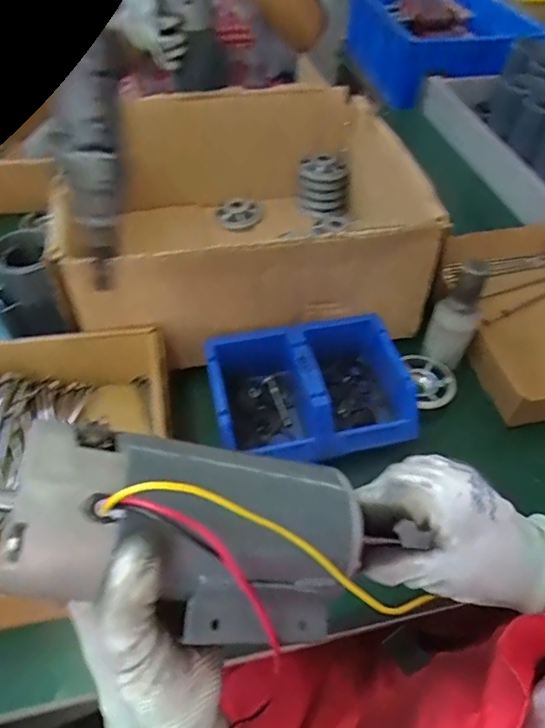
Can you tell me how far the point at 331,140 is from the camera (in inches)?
30.98

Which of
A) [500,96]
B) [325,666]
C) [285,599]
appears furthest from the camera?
[500,96]

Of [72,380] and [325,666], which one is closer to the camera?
[325,666]

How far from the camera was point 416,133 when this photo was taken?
1146mm

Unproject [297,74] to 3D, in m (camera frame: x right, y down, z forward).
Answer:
(0.108, -1.262, 2.264)

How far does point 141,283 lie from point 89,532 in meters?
0.378

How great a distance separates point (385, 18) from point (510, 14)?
0.284 metres

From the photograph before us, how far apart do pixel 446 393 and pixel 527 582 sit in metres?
0.337

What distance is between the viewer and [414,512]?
11.86 inches

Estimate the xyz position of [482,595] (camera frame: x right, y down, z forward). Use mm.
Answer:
(124, 137, 307)

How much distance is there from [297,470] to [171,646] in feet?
0.385

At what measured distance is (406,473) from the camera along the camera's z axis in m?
0.328

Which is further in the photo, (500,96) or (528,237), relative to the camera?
(500,96)

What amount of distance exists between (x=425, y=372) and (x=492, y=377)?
77mm

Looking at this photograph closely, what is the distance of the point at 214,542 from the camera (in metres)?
0.220

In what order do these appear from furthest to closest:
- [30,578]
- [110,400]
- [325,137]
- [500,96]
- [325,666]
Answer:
[500,96] → [325,137] → [110,400] → [325,666] → [30,578]

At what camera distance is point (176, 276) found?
0.556 meters

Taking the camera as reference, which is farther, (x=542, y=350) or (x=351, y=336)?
(x=542, y=350)

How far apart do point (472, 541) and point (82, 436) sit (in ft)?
0.732

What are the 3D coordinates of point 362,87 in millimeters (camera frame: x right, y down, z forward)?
(253, -778, 1461)

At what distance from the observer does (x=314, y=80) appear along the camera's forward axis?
230.4cm

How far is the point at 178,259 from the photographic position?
21.38 inches

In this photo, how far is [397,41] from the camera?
4.027 ft
